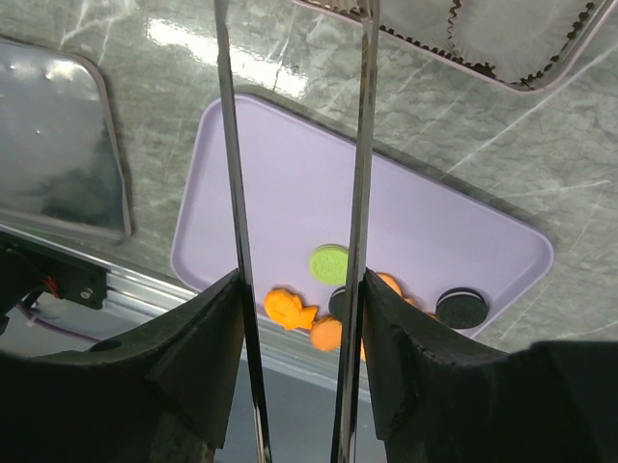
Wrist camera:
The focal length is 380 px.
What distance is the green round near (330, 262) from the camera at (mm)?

354 mm

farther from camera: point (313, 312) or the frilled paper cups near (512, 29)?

point (313, 312)

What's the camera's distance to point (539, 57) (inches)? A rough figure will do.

9 in

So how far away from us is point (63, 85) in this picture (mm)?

302 mm

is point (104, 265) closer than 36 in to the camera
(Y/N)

Y

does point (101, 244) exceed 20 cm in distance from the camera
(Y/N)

Y

